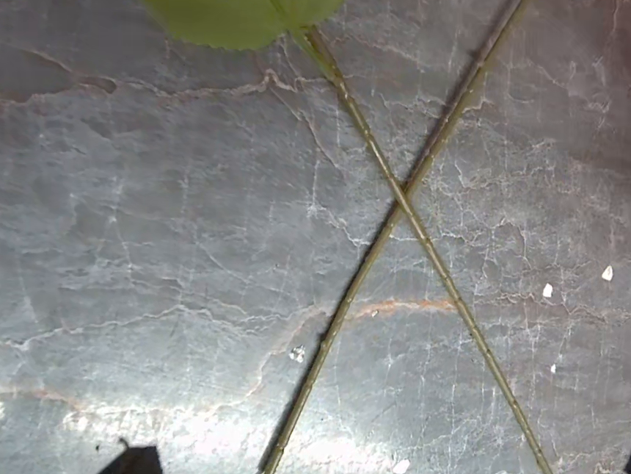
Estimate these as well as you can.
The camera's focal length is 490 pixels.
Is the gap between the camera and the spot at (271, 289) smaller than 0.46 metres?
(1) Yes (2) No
1
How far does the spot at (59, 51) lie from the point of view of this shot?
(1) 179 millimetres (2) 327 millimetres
1
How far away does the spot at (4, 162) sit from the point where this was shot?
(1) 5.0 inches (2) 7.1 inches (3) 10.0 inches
2
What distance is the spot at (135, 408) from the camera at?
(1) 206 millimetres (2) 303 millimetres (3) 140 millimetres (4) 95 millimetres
1
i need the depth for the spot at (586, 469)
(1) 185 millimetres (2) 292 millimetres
2
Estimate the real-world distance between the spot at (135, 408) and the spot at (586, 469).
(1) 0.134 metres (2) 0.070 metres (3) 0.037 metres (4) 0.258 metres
4
